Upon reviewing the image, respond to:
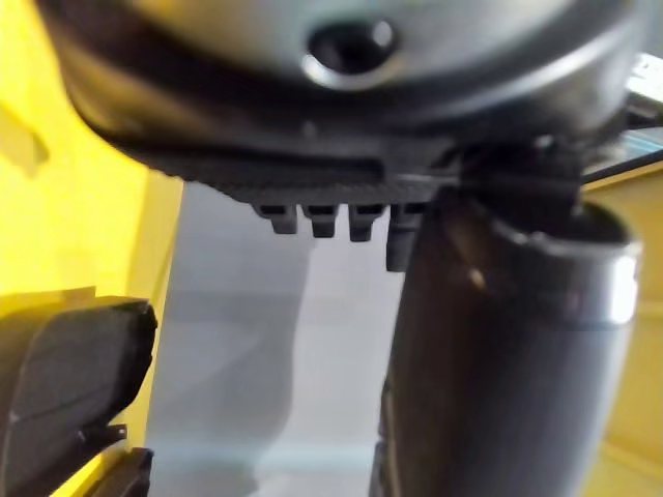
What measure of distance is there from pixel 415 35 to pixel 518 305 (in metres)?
0.04

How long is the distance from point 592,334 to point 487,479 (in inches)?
1.16

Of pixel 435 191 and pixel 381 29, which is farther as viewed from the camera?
pixel 435 191

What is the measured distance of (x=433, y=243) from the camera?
56 mm

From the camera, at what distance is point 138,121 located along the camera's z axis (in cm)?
4.6

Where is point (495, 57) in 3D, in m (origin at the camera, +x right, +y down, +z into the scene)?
(0.019, -0.026, 0.039)

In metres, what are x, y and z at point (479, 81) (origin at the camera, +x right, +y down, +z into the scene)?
(0.018, -0.024, 0.041)

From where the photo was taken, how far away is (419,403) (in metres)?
0.06

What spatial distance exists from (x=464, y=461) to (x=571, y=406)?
0.064 ft

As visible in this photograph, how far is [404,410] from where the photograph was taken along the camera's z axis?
0.06 meters

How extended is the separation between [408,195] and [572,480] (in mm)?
55

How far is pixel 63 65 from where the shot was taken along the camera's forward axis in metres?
0.04

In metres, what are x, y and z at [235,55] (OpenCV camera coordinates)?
(-0.014, -0.027, 0.040)

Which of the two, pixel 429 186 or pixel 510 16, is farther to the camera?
pixel 429 186

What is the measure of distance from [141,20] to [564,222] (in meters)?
0.06

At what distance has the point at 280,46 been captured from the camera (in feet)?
0.13

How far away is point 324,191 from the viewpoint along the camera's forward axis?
0.07 meters

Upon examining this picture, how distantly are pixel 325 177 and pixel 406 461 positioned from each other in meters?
0.06

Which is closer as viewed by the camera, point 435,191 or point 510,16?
point 510,16

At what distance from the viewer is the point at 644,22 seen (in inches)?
1.44

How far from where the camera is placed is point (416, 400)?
60 mm
